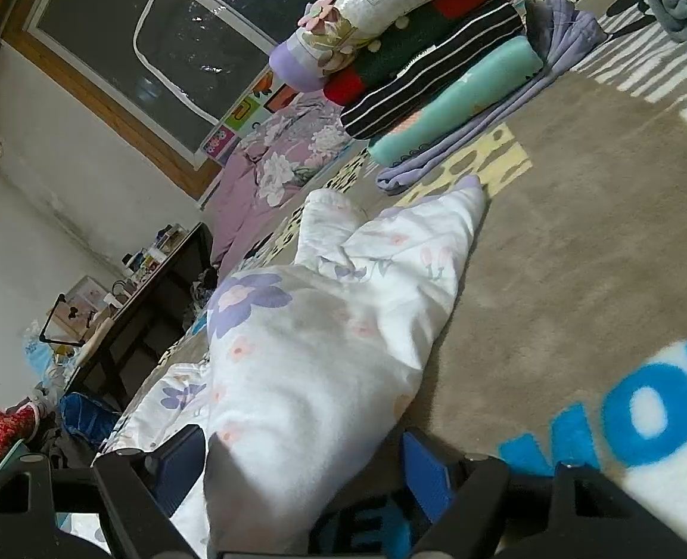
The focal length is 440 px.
The depth offset of the spot at pixel (292, 154) relative to the spot at pixel (518, 197) is 49 in.
The spot at pixel (47, 163) appears at a camera distance of 81 in.
The actual distance between the spot at pixel (518, 197) and the spot at pixel (77, 220) is close to 102 in.
